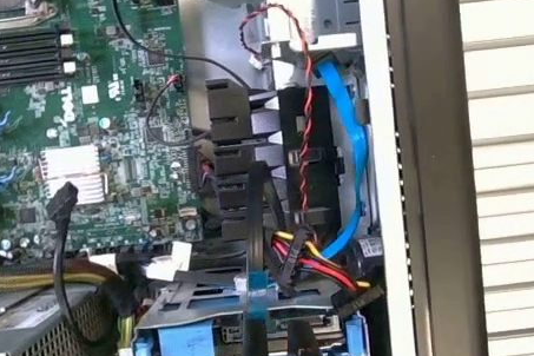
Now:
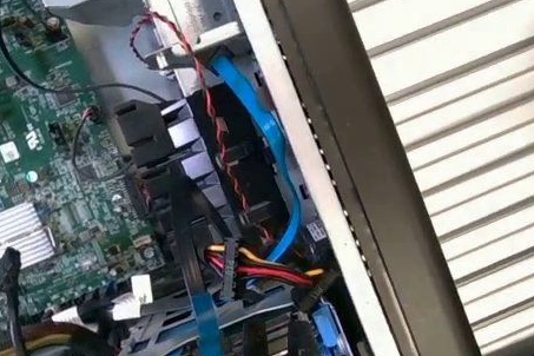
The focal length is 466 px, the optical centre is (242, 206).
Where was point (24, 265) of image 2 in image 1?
[77, 203]
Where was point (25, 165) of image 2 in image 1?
[100, 111]
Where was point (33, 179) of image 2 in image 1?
[105, 126]
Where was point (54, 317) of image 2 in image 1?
[92, 258]
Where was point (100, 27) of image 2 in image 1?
[208, 3]
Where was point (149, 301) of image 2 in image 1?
[184, 269]
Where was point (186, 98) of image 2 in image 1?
[277, 91]
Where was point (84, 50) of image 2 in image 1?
[184, 19]
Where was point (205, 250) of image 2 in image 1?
[273, 234]
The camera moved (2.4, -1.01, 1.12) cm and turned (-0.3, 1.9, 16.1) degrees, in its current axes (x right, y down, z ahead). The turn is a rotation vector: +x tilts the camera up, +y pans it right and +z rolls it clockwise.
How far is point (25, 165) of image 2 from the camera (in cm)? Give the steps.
Match in image 1: (100, 111)
Lens distortion: small
Without the rotation = (100, 111) rotated by (0.3, -1.9, -16.1) degrees = (62, 153)
Parallax in x = 62 − 25 = 37 px
Pixels from centre = 62 − 242 = -180 px
Depth = (focal length × move right − pixels from centre × move ahead) / parallax = (466 × 2.4 − (-180) × 1.12) / 37 = (1118.4 − (-201.6)) / 37 = 1320 / 37 = 35.7 cm
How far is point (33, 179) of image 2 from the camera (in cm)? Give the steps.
Match in image 1: (105, 126)
Lens distortion: small
Without the rotation = (105, 126) rotated by (0.3, -1.9, -16.1) degrees = (71, 166)
Parallax in x = 71 − 33 = 38 px
Pixels from centre = 71 − 242 = -171 px
Depth = (focal length × move right − pixels from centre × move ahead) / parallax = (466 × 2.4 − (-171) × 1.12) / 38 = (1118.4 − (-191.52)) / 38 = 1309.92 / 38 = 34.5 cm
